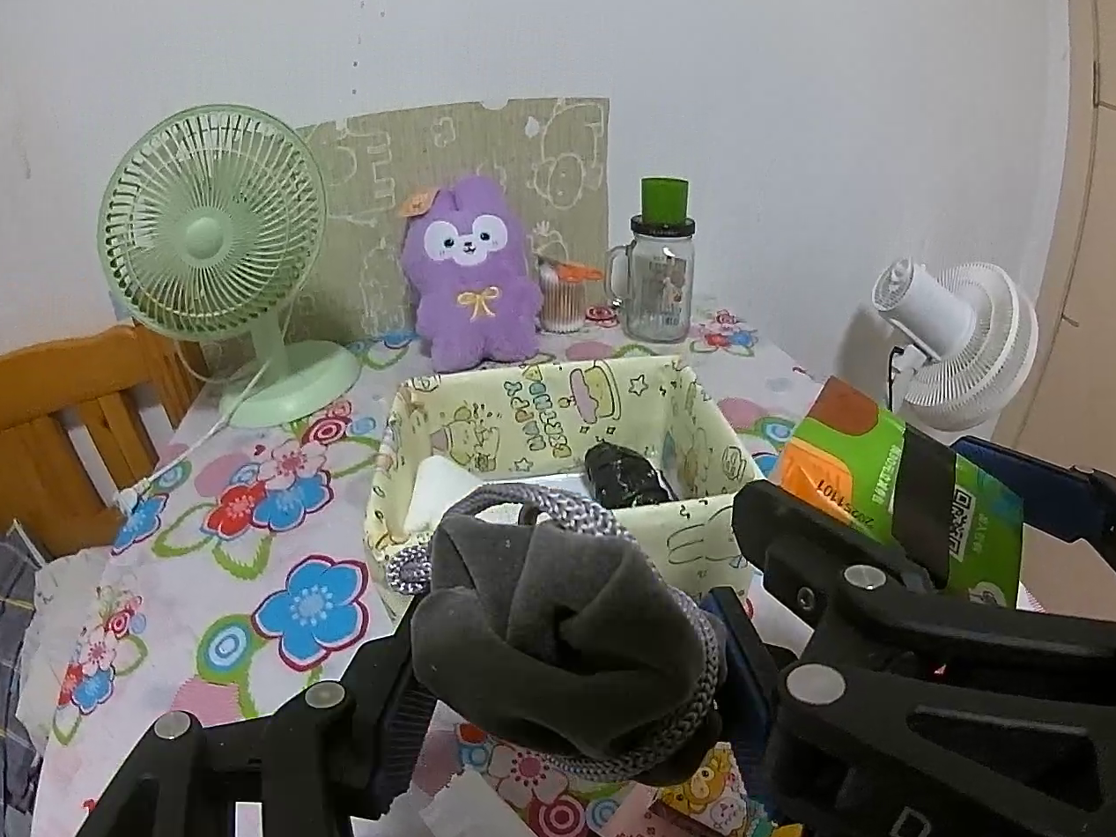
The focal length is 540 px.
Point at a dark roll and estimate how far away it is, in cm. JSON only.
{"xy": [625, 476], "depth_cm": 34.9}
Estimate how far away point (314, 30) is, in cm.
41.5
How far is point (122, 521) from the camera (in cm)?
37.0
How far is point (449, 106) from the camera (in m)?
0.518
